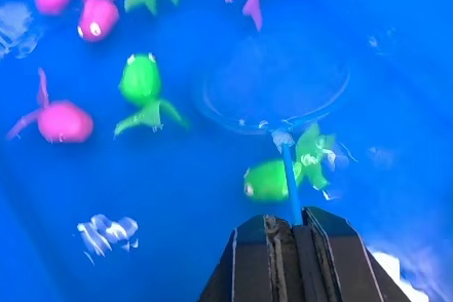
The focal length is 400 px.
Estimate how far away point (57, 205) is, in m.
0.16
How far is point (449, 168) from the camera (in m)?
0.15
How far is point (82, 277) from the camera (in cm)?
14.6
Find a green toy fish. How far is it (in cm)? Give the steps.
Location: (141, 79)
Edge pixels: (141, 54), (150, 127)
Apparent size = √((150 − 141)² + (127 − 54)²) = 74 px
Real size ≈ 3.2 cm
Depth = focal length × real size ÷ apparent size = 400 × 3.2 ÷ 74 = 17.3 cm
